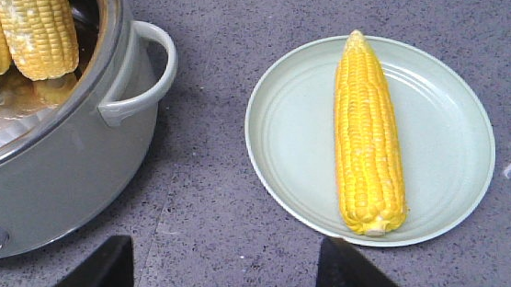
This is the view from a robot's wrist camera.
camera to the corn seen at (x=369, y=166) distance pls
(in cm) 32.9 cm.
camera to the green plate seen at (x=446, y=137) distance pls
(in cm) 38.2 cm.
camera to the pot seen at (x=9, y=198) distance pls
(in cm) 27.1 cm.
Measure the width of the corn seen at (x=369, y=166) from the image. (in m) 0.045 m.
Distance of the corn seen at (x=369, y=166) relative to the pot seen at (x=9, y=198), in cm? 23.9 cm.
